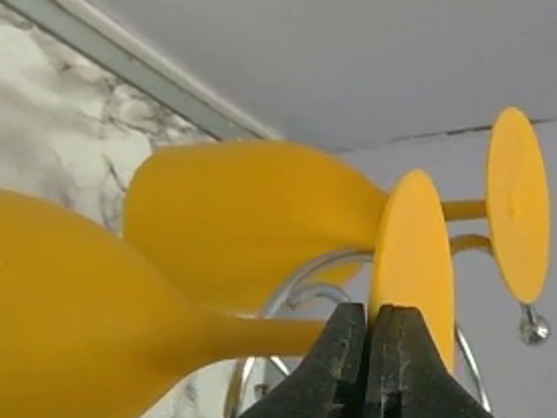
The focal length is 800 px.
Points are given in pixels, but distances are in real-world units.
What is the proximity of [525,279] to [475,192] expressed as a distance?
0.331 m

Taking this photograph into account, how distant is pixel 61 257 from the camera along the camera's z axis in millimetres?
199

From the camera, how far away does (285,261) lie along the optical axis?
322mm

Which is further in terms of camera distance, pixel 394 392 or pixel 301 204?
pixel 301 204

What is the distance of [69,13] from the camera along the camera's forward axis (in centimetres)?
47.8

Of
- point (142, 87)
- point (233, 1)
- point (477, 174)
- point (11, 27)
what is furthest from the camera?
point (477, 174)

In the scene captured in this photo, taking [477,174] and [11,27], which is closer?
[11,27]

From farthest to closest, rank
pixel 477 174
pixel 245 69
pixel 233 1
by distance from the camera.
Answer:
pixel 477 174 > pixel 245 69 > pixel 233 1

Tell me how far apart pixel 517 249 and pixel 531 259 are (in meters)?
0.015

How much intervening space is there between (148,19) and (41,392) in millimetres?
366

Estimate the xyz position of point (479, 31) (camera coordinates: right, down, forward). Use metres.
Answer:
(0.126, -0.112, 0.488)

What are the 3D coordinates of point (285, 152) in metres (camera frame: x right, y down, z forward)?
(0.004, -0.024, 0.347)

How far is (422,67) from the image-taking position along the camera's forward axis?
1.779ft

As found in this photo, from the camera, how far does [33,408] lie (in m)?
0.188

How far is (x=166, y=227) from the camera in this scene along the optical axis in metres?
0.349

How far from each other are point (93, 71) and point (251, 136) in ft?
0.554

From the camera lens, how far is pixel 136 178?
36.9 cm

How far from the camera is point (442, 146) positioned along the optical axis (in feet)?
2.108

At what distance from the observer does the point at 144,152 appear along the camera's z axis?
0.518 m

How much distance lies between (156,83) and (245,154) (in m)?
0.204

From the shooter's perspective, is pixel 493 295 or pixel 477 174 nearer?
pixel 493 295

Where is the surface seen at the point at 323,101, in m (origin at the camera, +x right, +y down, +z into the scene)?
(0.036, -0.081, 0.607)

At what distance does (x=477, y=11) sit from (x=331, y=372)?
0.405 metres
